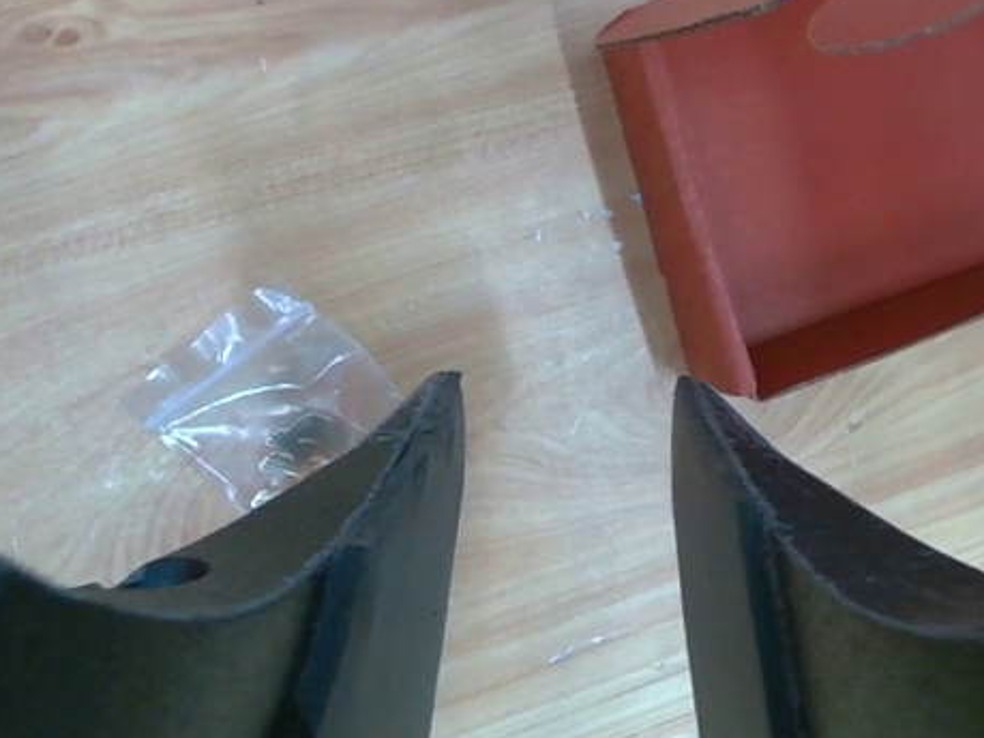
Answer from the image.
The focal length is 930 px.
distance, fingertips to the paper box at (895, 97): 0.126 m
